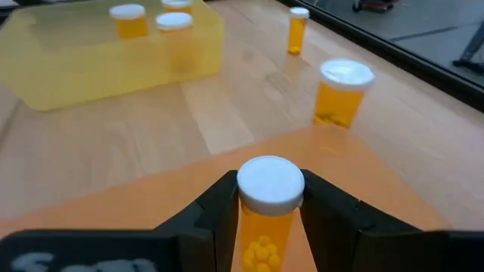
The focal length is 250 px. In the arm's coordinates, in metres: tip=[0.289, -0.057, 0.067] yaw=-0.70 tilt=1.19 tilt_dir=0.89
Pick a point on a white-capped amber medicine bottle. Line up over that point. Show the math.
White-capped amber medicine bottle: pixel (269, 176)
Going straight down, the gripper lands at: (266, 179)
Error right in the picture: about -0.001 m
Error up in the picture: about -0.008 m
Picture right, in the arm's axes = (cos(yaw), sin(yaw)) = (cos(-0.70), sin(-0.70)) = (0.765, -0.644)
Picture up, in the arm's axes = (-sin(yaw), cos(yaw)) = (0.644, 0.765)
Move = error right * picture right + error up * picture up = -0.001 * (0.765, -0.644) + (-0.008) * (0.644, 0.765) = (-0.006, -0.005) m
New position = tip + move = (0.289, -0.057) + (-0.006, -0.005) = (0.283, -0.062) m
Length of the move = sqrt((-0.006)^2 + (-0.005)^2) = 0.008 m
Lined up before moving (within 0.02 m)? 0.008 < 0.02, so yes
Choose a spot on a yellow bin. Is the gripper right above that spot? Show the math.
Yellow bin: pixel (71, 65)
Going straight down, the gripper lands at: (266, 179)
Error right in the picture: about -0.195 m
Error up in the picture: about 0.171 m
Picture right, in the arm's axes = (cos(yaw), sin(yaw)) = (cos(-0.70), sin(-0.70)) = (0.765, -0.644)
Picture up, in the arm's axes = (-sin(yaw), cos(yaw)) = (0.644, 0.765)
Move = error right * picture right + error up * picture up = -0.195 * (0.765, -0.644) + 0.171 * (0.644, 0.765) = (-0.039, 0.256) m
New position = tip + move = (0.289, -0.057) + (-0.039, 0.256) = (0.250, 0.199) m
Length of the move = sqrt((-0.039)^2 + 0.256^2) = 0.259 m
Lined up (within 0.02 m)? 0.259 >= 0.02, so no
